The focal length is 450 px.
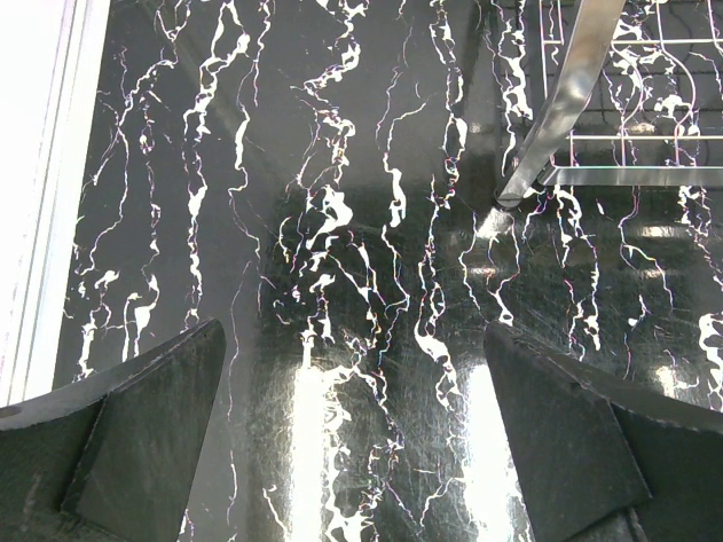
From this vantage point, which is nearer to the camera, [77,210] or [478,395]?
[478,395]

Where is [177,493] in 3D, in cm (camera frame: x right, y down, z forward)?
(-4.6, 5.6, 11.0)

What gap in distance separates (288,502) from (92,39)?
0.471 metres

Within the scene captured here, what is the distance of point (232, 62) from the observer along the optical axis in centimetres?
42.4

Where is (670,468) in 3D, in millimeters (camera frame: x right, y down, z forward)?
(44, 28, 62)

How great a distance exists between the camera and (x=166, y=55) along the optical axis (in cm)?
43.2

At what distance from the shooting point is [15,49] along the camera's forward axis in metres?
0.442

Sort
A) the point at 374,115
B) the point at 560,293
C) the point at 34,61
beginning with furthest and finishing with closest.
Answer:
the point at 34,61 → the point at 374,115 → the point at 560,293

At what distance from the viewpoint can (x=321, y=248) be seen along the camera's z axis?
0.379 metres

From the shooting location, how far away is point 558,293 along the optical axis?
0.356m

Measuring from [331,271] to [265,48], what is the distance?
0.227 metres

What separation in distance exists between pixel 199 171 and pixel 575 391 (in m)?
0.383

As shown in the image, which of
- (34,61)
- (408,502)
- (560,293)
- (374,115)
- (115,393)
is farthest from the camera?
(34,61)

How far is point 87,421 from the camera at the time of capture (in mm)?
74

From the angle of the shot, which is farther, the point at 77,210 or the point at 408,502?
the point at 77,210

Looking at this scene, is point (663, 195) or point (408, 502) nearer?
point (408, 502)

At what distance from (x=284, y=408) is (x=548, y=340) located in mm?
215

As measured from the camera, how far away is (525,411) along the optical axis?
0.115 meters

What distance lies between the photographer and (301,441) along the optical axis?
347 millimetres

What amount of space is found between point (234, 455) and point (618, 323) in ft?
1.048

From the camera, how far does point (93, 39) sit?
0.444m

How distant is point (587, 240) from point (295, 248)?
24.2 cm

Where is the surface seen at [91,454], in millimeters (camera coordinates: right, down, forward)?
(-46, 31, 75)
